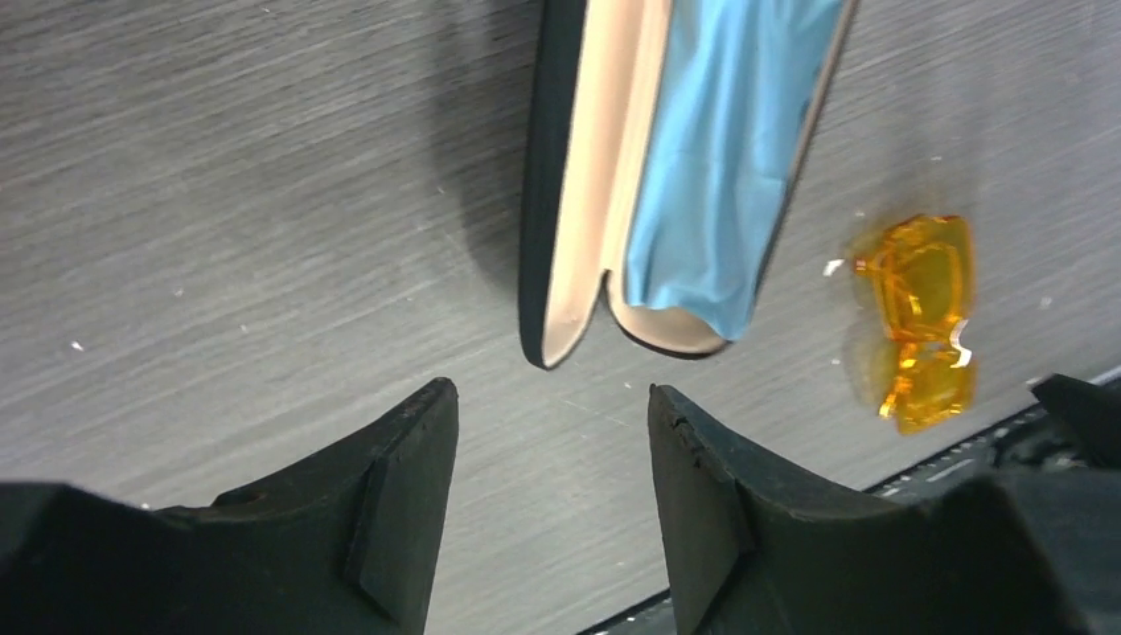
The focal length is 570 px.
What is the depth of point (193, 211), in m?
0.178
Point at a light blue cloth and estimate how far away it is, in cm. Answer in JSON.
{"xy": [748, 45], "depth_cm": 18.2}
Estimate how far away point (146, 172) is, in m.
0.168
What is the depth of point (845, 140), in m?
0.246
